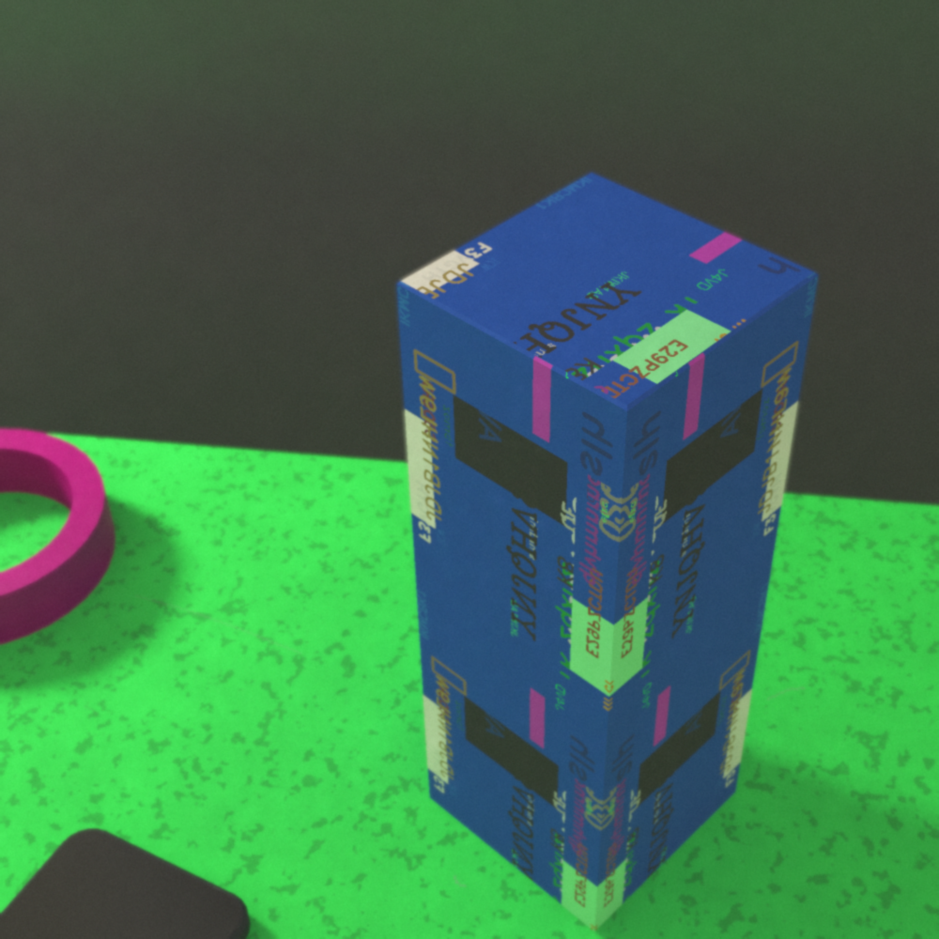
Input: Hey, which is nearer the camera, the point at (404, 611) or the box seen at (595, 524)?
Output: the box seen at (595, 524)
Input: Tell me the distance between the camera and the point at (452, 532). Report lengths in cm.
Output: 39.3 centimetres
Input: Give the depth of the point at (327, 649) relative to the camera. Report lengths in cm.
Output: 54.0 centimetres
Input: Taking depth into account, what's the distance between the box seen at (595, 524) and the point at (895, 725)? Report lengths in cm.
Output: 21.6 centimetres
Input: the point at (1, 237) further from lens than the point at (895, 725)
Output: yes
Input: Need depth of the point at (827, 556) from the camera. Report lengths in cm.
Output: 57.1 centimetres
